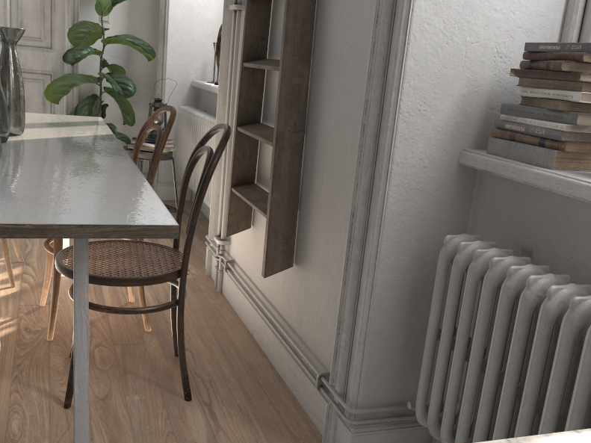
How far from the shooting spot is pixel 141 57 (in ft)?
17.4

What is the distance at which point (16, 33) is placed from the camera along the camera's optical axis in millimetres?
2359

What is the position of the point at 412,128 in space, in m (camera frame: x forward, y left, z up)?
(1.73, -0.30, 0.24)

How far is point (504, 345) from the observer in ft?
4.80

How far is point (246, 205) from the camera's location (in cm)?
284

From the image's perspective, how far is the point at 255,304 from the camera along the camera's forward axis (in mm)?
2733

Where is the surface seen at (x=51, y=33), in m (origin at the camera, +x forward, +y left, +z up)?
(5.10, 1.87, 1.44)

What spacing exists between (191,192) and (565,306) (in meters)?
4.24

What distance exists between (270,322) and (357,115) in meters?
0.98

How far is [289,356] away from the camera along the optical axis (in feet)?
7.82

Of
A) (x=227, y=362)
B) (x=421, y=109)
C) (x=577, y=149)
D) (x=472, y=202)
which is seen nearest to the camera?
(x=577, y=149)

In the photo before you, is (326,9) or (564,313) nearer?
(564,313)

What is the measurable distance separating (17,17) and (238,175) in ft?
10.7

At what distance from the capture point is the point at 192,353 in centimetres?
258

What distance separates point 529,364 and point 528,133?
567 millimetres

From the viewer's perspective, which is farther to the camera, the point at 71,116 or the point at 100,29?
the point at 100,29

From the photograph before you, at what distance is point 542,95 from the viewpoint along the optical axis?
1.60 meters

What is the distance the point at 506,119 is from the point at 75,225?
1.08 m

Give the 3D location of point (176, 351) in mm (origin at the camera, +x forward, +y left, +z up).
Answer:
(2526, 456, -499)

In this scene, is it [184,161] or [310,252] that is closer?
[310,252]

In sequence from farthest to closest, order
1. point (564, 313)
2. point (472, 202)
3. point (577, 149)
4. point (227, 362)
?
point (227, 362) > point (472, 202) > point (577, 149) > point (564, 313)

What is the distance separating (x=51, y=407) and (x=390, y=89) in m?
1.44

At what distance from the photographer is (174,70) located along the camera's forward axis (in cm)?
505
